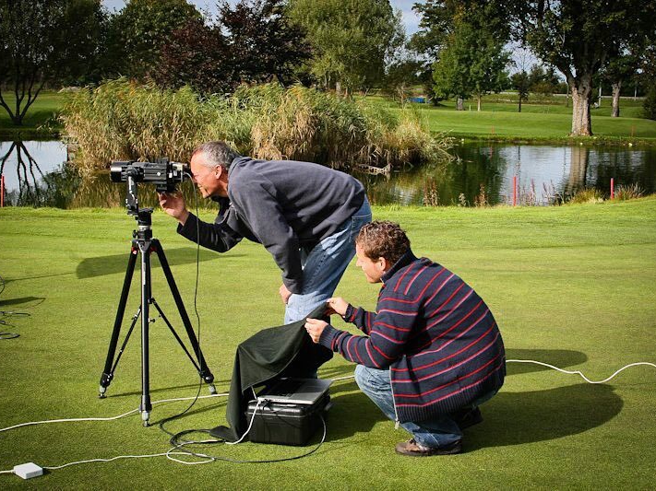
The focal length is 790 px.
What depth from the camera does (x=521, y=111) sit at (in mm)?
70032

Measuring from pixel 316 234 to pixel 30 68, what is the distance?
58424 mm

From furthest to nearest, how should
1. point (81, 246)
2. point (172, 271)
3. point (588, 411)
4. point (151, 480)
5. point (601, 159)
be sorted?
point (601, 159) > point (81, 246) > point (172, 271) > point (588, 411) > point (151, 480)

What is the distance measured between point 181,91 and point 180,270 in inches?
847

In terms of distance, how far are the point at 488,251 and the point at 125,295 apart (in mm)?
6622

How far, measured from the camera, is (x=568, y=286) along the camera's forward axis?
8152 mm

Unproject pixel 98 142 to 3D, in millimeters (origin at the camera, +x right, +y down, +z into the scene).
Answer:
(-8117, -3651, 27749)

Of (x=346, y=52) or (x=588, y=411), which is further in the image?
(x=346, y=52)

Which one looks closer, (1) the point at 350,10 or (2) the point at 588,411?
(2) the point at 588,411

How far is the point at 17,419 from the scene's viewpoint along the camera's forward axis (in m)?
4.59

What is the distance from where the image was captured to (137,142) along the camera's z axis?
2764 cm

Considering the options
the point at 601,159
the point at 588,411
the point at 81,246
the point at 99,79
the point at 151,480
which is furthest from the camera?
the point at 99,79

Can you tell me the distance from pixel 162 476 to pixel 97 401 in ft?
4.19

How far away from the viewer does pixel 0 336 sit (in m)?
6.34

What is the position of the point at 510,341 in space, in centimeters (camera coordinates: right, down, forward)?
(144, 76, 620)

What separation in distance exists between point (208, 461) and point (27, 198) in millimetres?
22042

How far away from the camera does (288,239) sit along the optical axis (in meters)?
4.40

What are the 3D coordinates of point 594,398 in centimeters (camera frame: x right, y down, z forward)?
(168, 97, 495)

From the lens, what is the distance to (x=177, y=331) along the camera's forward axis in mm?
6584

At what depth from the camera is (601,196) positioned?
77.6 feet

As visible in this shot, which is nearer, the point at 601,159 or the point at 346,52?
the point at 601,159

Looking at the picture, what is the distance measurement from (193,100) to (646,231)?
2007 cm

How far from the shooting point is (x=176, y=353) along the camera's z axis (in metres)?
5.97
